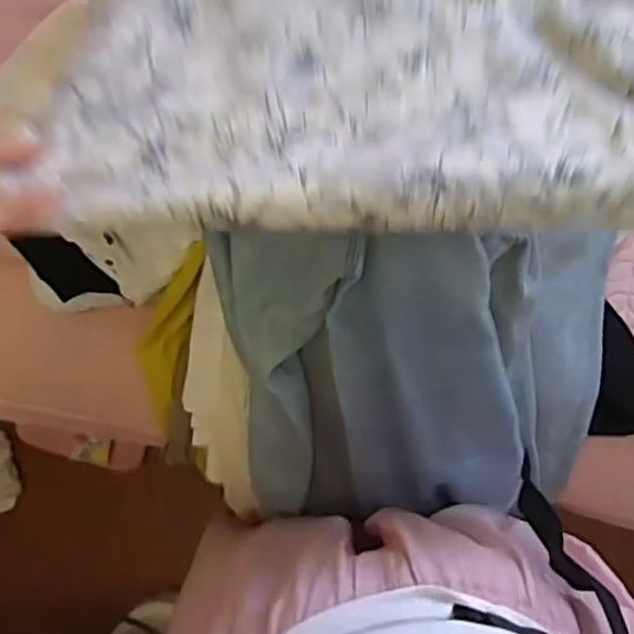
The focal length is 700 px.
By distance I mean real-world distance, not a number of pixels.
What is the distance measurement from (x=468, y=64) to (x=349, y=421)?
0.40m

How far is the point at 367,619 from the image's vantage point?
0.40 metres

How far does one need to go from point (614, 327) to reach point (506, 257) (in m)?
0.22

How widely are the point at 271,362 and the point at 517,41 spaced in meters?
0.39

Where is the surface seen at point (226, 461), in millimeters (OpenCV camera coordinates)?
(-101, 158, 864)

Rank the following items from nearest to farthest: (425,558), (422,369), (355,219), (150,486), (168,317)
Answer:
(355,219), (425,558), (422,369), (168,317), (150,486)

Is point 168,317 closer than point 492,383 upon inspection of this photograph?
No

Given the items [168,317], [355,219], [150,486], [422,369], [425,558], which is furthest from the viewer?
[150,486]

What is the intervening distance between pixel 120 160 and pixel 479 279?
1.271 ft

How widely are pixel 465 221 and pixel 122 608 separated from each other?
109.7 centimetres

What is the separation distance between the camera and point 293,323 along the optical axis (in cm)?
70.5

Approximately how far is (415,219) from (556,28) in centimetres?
21.3

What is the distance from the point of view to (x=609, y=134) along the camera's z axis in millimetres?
424

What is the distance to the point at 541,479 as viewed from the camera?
819 mm

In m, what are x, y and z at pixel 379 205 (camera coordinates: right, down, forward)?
(0.037, -0.067, 0.404)

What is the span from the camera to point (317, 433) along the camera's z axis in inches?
30.64

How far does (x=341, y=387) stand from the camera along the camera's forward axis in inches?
28.64

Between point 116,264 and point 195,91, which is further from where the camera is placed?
point 116,264

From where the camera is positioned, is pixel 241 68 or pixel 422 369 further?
pixel 422 369

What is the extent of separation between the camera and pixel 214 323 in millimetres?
796

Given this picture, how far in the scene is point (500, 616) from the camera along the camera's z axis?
15.82 inches

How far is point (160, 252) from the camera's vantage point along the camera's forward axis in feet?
2.51

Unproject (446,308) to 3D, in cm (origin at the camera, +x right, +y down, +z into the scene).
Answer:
(12.7, -1.2, 68.6)
